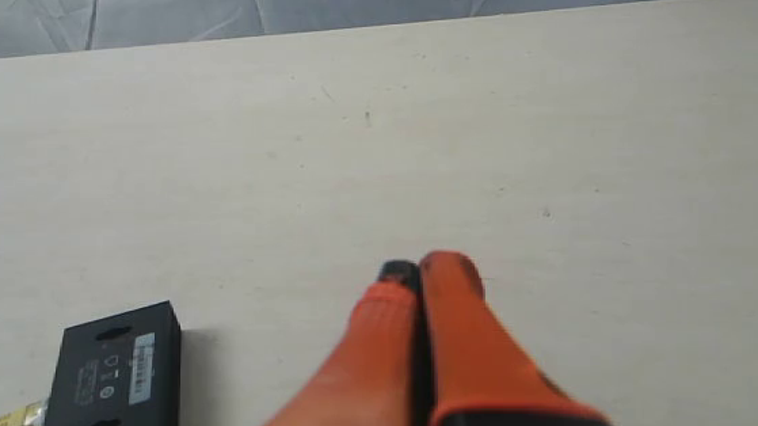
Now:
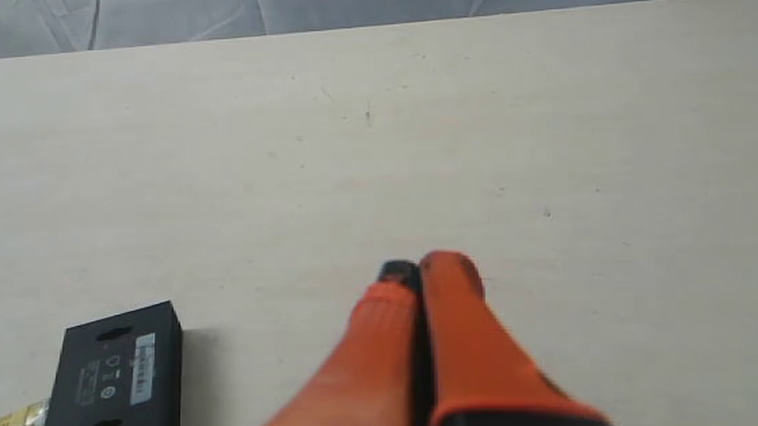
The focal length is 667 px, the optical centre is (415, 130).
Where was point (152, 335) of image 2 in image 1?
[151, 335]
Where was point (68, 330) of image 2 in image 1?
[67, 330]
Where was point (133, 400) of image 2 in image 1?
[132, 400]
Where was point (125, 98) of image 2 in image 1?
[124, 98]
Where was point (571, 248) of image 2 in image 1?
[573, 248]
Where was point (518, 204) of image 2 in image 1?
[519, 203]
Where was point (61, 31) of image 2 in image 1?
[58, 32]
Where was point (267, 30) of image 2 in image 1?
[266, 30]
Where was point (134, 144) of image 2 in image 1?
[133, 144]
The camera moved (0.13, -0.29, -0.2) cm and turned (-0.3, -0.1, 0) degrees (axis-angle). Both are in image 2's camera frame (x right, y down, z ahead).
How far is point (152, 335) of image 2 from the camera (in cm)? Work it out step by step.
In image 1: (151, 335)
Lens distortion: small
With the camera's turn undone = (151, 335) rotated by (0.3, 0.1, 0) degrees = (153, 331)
Parallax in y = 331 - 335 = -4 px, too small to triangulate
Depth: about 33.1 cm
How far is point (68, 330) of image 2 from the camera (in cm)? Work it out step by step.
In image 1: (67, 330)
Lens distortion: small
With the camera's turn undone = (67, 330) rotated by (0.3, 0.1, 0) degrees = (69, 326)
Parallax in y = 326 - 330 = -4 px, too small to triangulate
Depth: about 34.1 cm
